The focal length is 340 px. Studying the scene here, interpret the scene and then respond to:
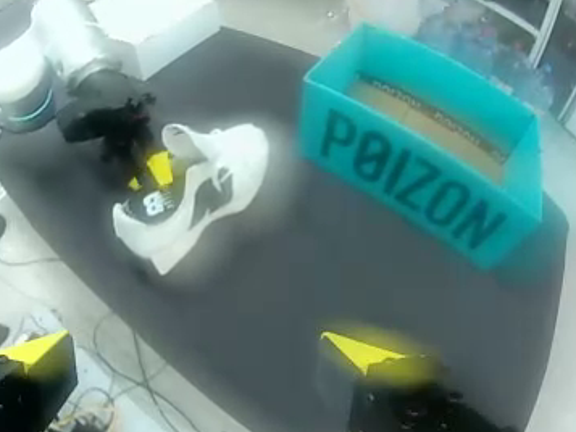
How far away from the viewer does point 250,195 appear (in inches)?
20.61

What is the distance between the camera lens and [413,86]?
66.3cm

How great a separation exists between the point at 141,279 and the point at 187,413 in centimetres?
77.8

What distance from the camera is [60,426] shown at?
0.759 meters

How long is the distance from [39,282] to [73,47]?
3.857ft

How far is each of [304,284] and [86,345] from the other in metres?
0.996

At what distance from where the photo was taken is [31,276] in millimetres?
1126

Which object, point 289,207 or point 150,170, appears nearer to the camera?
point 150,170

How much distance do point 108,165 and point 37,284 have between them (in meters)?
0.980

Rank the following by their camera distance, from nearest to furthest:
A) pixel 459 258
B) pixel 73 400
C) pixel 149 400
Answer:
pixel 459 258 < pixel 73 400 < pixel 149 400

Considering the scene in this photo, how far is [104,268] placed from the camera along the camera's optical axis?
448mm

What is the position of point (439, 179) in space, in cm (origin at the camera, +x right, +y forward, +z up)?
(22.0, 45.2, 5.0)

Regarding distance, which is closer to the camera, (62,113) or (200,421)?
(62,113)

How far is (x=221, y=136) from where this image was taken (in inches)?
19.75

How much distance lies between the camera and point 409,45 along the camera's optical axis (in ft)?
1.941

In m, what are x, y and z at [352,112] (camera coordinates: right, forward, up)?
(0.096, 0.462, 0.144)

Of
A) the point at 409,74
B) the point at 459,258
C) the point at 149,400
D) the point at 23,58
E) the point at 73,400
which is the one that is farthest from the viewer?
the point at 149,400

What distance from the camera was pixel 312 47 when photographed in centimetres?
219.9

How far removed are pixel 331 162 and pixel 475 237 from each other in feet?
0.882

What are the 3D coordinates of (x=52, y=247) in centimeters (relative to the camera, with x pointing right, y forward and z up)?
(-37.4, 45.1, -5.3)

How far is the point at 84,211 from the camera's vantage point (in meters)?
0.493

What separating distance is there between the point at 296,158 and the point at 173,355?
37.6 cm

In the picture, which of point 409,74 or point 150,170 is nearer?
point 150,170
